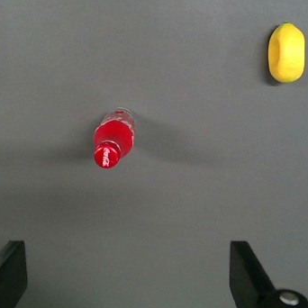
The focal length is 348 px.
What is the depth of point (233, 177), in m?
0.579
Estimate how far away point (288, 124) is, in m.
0.560
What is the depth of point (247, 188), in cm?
58.3
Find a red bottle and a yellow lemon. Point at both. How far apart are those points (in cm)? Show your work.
Red bottle: at (112, 138), depth ≈ 41.2 cm
Yellow lemon: at (285, 52), depth ≈ 48.8 cm
Offset in the image plane ≈ 26.5 cm
Depth offset = 48.8 - 41.2 = 7.6 cm
Total distance = sqrt(offset in the image plane^2 + depth offset^2) = sqrt(26.5^2 + 7.6^2) = 27.6 cm
